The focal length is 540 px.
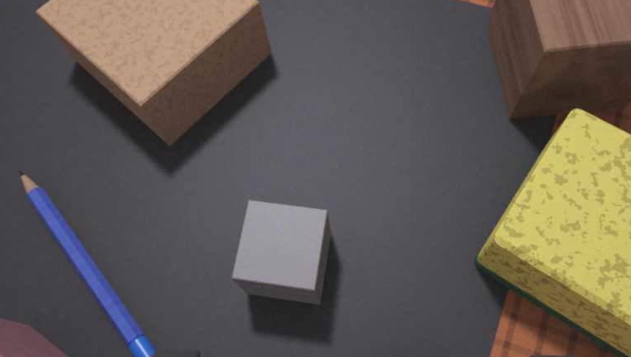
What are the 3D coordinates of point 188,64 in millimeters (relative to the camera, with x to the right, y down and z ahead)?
(-52, -47, 223)

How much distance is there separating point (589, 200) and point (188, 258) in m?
0.16

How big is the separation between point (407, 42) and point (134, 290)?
6.71 inches

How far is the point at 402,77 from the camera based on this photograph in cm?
25.7

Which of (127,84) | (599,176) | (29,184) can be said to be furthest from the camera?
(29,184)

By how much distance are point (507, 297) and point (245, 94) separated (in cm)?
14.8

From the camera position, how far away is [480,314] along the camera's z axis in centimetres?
21.3

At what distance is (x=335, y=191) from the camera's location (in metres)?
0.24

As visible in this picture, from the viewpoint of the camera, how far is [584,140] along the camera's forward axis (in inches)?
7.74

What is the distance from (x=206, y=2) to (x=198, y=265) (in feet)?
0.37

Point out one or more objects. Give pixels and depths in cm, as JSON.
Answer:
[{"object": "cube", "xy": [283, 252], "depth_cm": 19.7}, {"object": "sponge", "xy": [592, 239], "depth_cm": 18.3}, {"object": "pencil", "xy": [89, 272], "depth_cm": 22.4}, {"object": "box", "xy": [162, 45], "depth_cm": 22.7}]

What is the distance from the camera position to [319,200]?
0.24 meters

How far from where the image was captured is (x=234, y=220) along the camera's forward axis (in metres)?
0.23

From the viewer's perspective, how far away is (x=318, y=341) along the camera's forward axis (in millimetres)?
213

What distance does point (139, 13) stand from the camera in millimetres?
234

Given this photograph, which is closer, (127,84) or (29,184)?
(127,84)

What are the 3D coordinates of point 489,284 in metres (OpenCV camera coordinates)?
(0.070, 0.043, 0.217)
